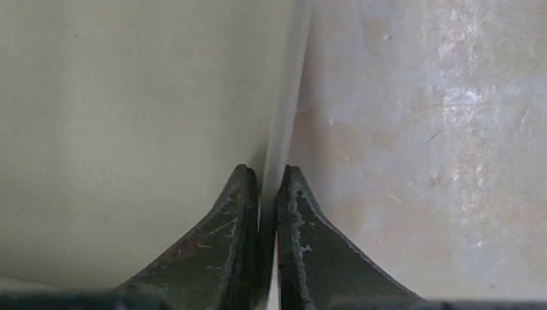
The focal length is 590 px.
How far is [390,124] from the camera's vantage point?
0.539 feet

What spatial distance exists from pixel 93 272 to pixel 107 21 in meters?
0.075

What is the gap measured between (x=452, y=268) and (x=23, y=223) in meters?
0.126

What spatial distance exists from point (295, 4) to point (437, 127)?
53 millimetres

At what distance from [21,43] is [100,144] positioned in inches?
1.34

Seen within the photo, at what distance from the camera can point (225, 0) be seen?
0.146m

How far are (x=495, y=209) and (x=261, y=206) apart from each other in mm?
83

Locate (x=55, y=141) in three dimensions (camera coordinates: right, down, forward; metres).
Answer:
(-0.060, -0.004, 0.165)

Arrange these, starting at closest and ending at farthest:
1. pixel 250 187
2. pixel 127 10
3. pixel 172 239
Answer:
pixel 250 187
pixel 127 10
pixel 172 239

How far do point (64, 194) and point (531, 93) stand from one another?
5.24 inches

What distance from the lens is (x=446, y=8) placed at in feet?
0.500

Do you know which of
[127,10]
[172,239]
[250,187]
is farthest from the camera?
[172,239]

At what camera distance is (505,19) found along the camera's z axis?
15.2cm

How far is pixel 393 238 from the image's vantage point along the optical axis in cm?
17.6

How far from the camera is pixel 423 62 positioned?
0.158 metres

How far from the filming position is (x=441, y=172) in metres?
0.168

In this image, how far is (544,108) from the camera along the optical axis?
15.9 cm

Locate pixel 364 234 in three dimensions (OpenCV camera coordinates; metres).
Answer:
(0.027, 0.023, 0.176)

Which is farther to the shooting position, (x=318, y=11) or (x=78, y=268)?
(x=78, y=268)

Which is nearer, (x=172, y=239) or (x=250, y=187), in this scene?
(x=250, y=187)

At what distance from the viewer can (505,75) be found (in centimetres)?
15.7

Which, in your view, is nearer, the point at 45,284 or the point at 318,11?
the point at 318,11

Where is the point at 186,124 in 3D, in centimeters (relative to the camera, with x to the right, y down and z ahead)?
(-2.3, -0.8, 15.9)
